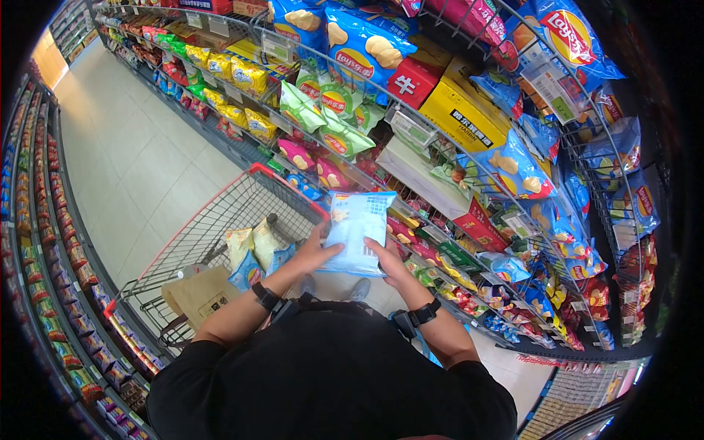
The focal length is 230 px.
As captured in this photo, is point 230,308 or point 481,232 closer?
point 230,308

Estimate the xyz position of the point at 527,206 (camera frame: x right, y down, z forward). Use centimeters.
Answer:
(41.2, 0.2, 37.5)

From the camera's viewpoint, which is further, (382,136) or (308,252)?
(382,136)

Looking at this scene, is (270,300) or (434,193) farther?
(434,193)

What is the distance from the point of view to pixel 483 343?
47.01 inches

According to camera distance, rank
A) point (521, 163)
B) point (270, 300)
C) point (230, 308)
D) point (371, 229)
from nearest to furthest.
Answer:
1. point (521, 163)
2. point (230, 308)
3. point (270, 300)
4. point (371, 229)

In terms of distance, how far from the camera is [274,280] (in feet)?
1.310

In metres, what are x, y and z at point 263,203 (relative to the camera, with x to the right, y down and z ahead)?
(-0.353, -0.010, 0.981)

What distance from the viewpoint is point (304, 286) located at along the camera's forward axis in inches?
49.77

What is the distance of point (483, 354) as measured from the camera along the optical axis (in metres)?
1.217

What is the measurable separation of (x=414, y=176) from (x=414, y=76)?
0.357 meters

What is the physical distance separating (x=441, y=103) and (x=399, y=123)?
130 mm

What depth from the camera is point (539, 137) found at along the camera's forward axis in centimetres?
37.9

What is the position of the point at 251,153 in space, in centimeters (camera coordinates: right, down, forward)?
(-54.9, -31.6, 128.0)

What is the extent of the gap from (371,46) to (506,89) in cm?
34.2

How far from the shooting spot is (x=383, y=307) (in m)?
1.342

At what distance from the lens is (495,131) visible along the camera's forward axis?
0.391 m

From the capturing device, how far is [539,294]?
1.916 ft

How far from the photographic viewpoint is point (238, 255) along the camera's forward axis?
0.829 metres

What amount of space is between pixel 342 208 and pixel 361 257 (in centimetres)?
12.4

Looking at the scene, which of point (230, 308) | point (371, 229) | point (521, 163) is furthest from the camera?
point (371, 229)

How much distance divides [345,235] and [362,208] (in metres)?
0.074

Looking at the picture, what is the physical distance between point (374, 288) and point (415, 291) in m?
0.992
